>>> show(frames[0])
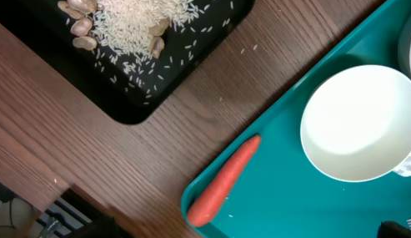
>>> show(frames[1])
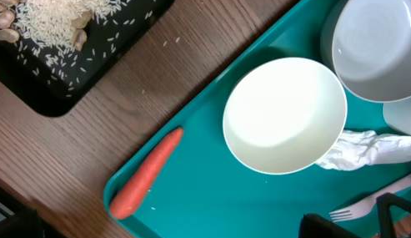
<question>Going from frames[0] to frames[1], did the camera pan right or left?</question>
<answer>right</answer>
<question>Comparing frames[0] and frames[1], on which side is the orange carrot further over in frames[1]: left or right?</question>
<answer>left</answer>
